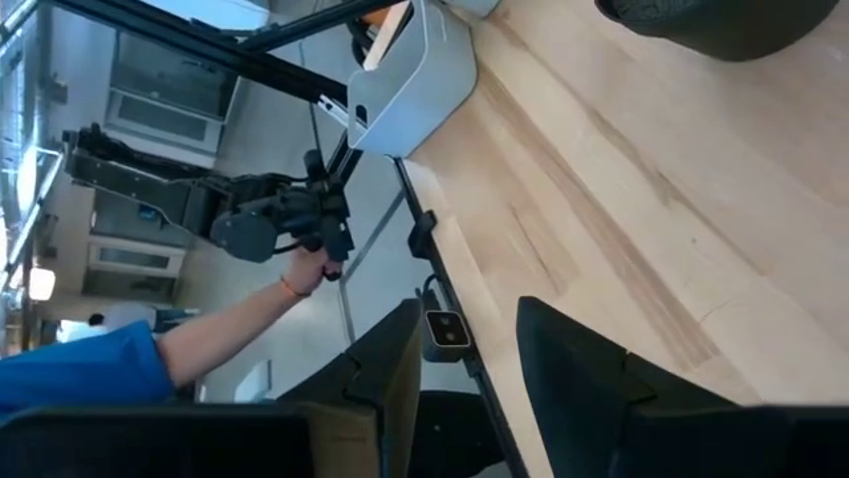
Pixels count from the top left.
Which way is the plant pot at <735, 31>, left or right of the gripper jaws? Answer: Pretty sure it's right.
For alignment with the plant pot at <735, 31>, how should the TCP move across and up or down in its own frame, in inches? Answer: It's 6.2in right and 3.2in up in the gripper's frame.
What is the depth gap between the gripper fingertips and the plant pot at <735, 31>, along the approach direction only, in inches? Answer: About 6.3in along the axis.
